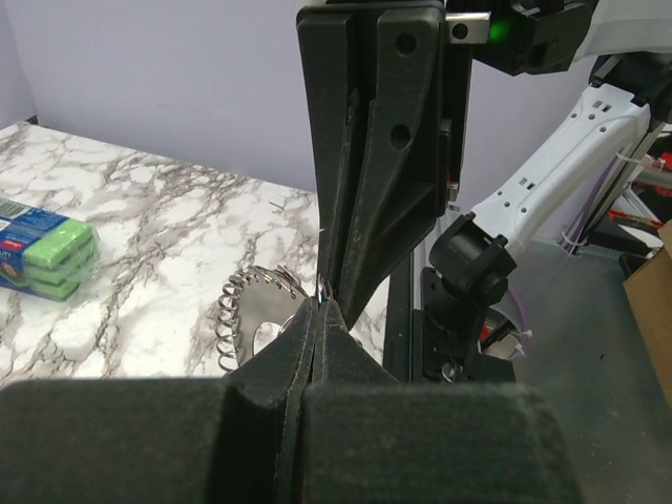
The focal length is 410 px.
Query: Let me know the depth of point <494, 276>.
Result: Roughly 17.4 inches.
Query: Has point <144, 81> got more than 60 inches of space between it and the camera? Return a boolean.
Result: False
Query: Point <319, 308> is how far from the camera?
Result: Roughly 5.3 inches from the viewpoint.
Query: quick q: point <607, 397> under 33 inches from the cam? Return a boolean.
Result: True
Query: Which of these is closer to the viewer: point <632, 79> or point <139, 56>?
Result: Point <632, 79>, it seems.
